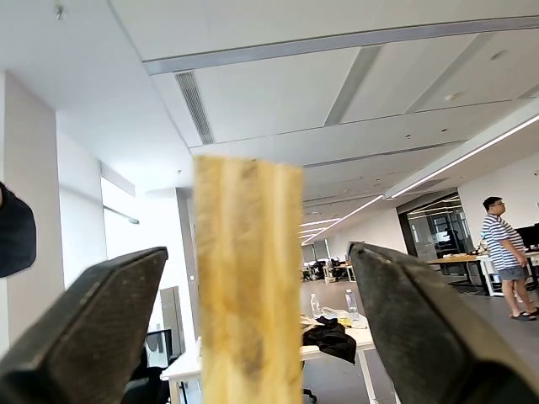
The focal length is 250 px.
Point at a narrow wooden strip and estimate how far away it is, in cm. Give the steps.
Pixel: (248, 199)
Edges: (200, 280), (298, 280)
Apparent span = 298 - 200 = 98 px
Actual span ≈ 3.5 cm
Depth = focal length * actual span / apparent span = 250 * 3.5 / 98 = 8.9 cm
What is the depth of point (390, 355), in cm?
7.0
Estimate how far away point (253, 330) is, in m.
0.086
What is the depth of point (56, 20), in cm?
122.2
